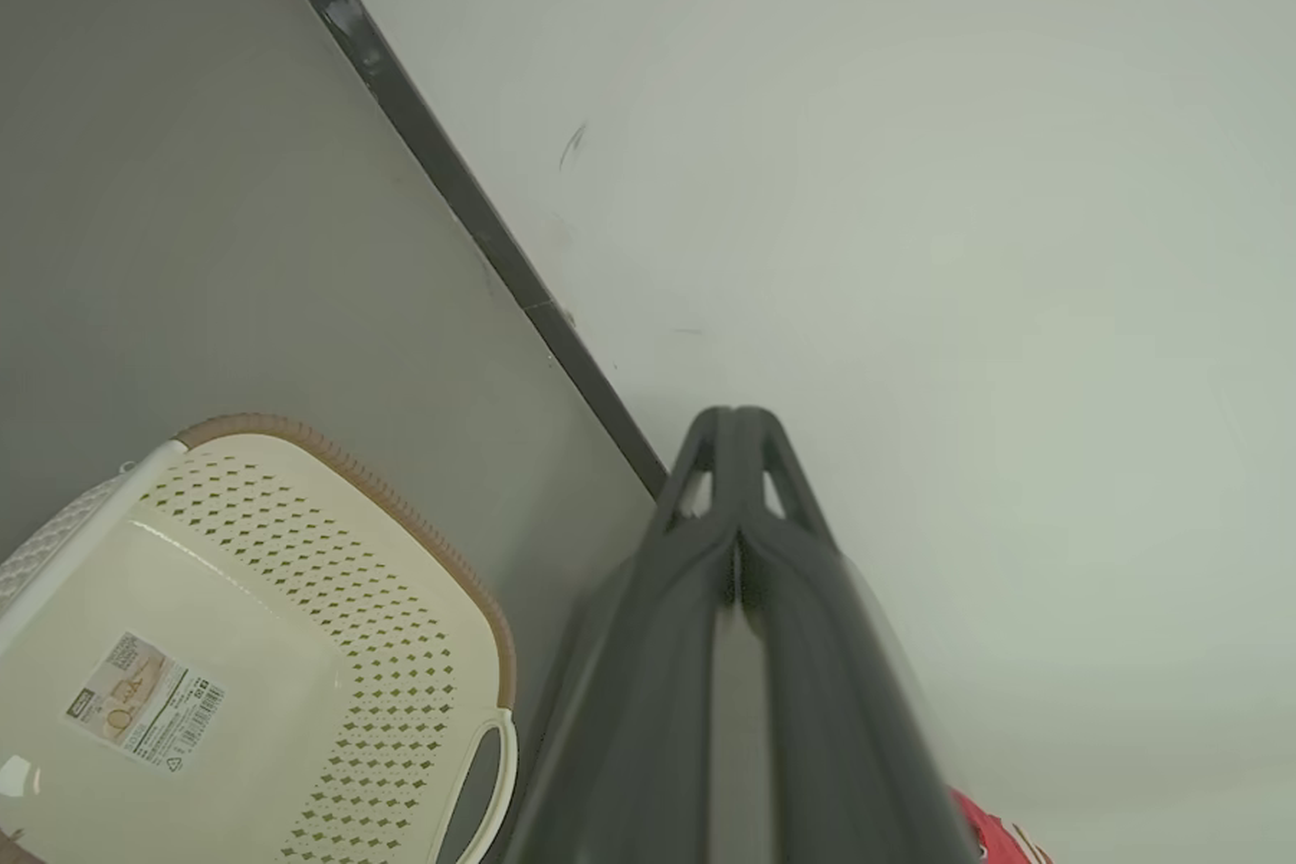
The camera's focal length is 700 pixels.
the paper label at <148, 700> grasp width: 82 mm.
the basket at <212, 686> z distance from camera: 486 mm.
